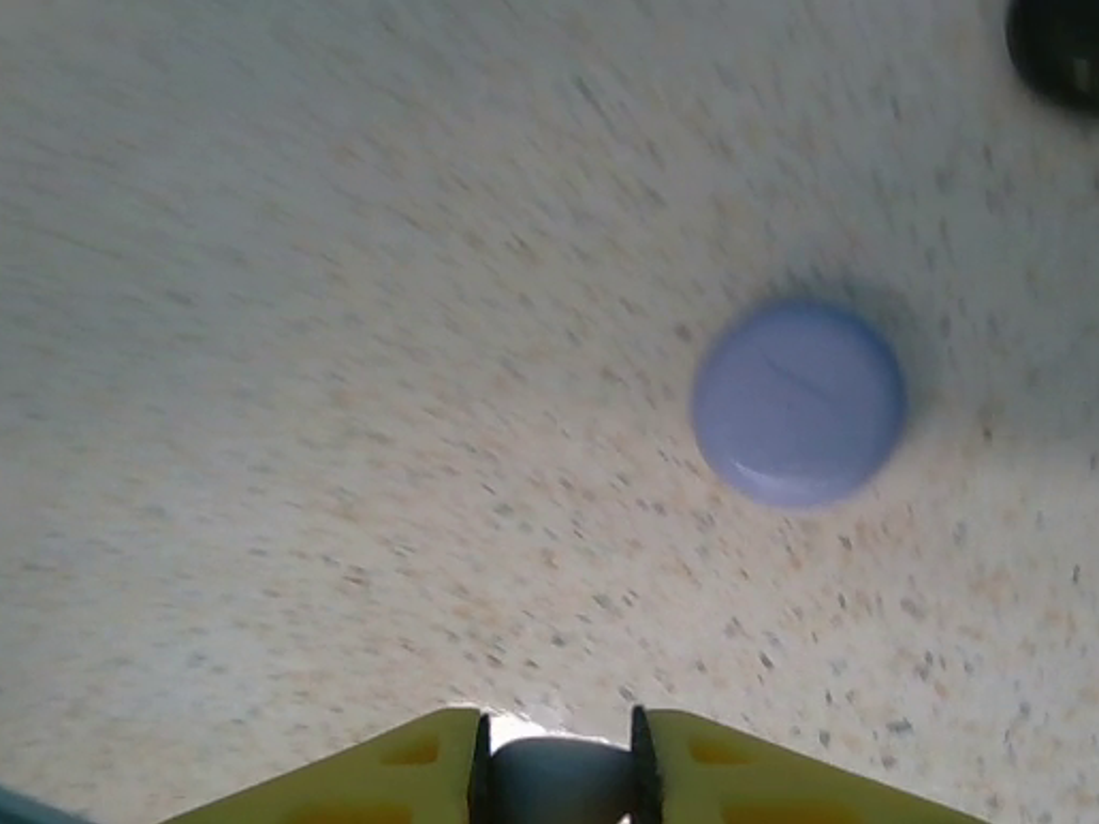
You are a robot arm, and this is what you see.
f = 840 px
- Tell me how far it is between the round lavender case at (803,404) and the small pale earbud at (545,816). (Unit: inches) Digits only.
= 5.1
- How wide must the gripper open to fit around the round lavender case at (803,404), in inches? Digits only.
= 1.9
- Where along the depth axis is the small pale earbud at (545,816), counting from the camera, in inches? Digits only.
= 3.2
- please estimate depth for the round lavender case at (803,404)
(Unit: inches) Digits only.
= 7.4
